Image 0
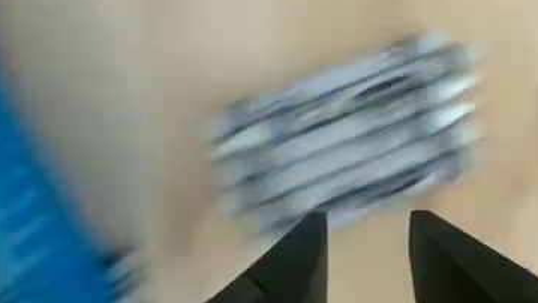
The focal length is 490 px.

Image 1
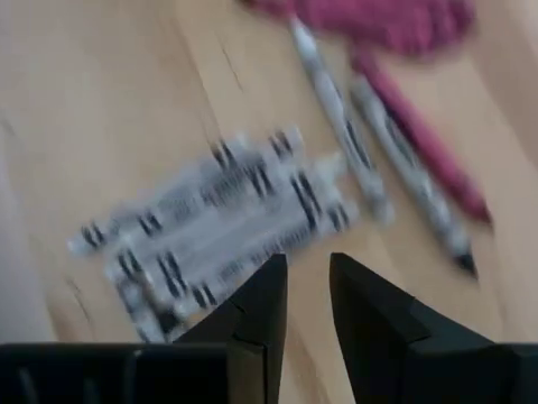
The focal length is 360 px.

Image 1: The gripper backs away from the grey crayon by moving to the left.
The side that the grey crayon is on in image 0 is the right.
